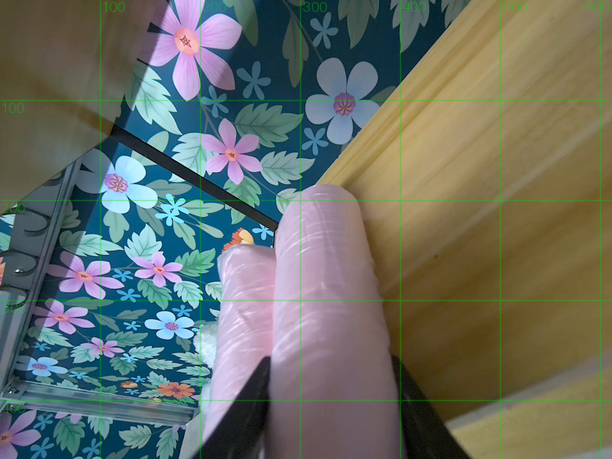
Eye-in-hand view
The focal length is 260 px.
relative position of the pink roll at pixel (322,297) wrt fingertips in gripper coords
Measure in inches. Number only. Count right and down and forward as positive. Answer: [-0.2, -1.0, 0.3]
